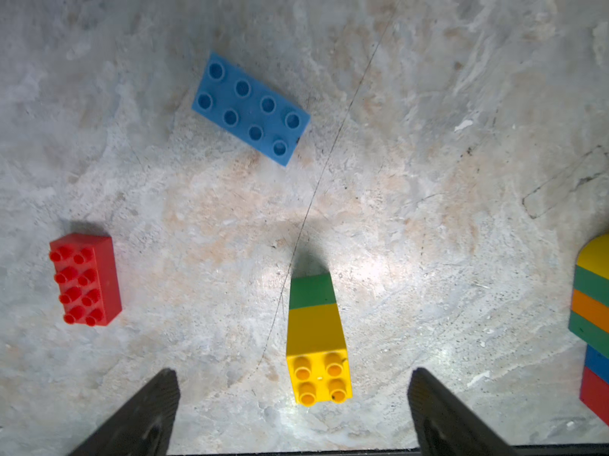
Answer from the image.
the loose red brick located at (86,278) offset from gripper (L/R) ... 5.8 inches to the left
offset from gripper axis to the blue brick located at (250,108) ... 1.0 inches to the left, then 3.2 inches up
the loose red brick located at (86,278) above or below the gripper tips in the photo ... above
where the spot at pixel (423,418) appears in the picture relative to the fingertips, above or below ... below
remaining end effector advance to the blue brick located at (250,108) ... 4.0 inches
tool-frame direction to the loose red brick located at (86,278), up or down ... down
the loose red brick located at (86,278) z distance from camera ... 7.2 inches
